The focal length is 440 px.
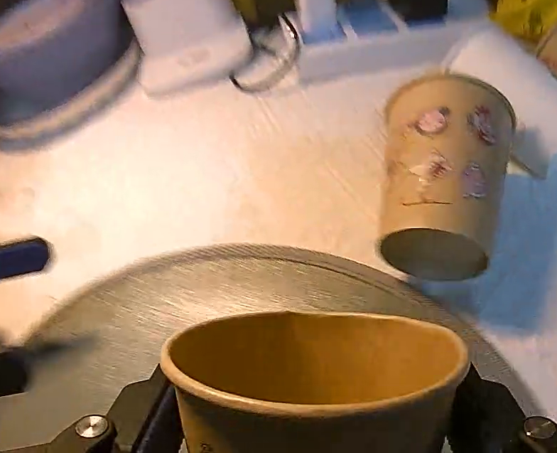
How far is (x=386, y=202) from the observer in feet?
0.640

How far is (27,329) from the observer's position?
23.7 centimetres

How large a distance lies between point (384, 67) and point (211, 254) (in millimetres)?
200

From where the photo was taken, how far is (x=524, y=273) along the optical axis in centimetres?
19.8

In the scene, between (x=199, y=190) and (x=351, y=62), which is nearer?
(x=199, y=190)

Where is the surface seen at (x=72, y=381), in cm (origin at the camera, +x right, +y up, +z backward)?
(-11.4, -8.4, -21.1)

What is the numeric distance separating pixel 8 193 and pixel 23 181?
1.8 centimetres

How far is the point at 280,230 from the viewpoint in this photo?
0.248 metres

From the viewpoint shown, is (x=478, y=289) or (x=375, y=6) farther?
(x=375, y=6)

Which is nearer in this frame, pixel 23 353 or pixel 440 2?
pixel 23 353

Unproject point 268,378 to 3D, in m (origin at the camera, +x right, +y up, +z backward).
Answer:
(-0.003, -0.045, -0.125)

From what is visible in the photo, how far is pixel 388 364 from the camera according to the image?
0.118 meters

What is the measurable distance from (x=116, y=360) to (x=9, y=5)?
422 mm

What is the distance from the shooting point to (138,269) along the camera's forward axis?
0.247 m

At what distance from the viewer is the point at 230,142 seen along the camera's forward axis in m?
0.302

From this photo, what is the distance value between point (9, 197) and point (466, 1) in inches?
16.69

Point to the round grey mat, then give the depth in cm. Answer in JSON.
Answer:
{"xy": [178, 287], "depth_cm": 23.4}

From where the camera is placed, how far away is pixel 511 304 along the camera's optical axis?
191 mm
